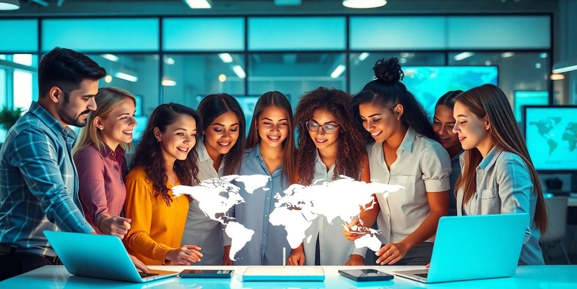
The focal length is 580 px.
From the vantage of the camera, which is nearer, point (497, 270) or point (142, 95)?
point (497, 270)

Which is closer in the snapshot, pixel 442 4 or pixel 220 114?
pixel 220 114

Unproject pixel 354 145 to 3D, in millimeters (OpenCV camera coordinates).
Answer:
(326, 4, 2861)

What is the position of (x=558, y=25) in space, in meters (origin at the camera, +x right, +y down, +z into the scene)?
(3.62, -1.59, 7.82)

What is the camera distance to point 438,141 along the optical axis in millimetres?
3035

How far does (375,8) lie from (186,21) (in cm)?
256

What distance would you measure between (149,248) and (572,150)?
415 centimetres

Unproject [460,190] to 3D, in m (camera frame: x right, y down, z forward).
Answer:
(0.77, 0.20, 2.60)

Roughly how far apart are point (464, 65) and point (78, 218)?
5.76m

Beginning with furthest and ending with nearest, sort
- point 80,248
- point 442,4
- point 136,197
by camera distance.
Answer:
point 442,4 > point 136,197 > point 80,248

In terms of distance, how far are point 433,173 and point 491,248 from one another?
26.2 inches

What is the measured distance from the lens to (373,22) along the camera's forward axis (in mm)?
7820

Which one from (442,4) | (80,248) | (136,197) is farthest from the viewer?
(442,4)

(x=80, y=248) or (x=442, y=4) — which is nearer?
(x=80, y=248)

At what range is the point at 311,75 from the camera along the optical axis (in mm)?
8617

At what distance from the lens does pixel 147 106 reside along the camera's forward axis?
27.2 ft

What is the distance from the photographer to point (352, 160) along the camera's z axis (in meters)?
2.86

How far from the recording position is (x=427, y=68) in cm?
629

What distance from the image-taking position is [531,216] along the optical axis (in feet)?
7.64

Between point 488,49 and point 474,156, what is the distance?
5768mm

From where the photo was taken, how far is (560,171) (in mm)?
5148

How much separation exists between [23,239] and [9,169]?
0.26m

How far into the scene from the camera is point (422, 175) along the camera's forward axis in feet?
9.06
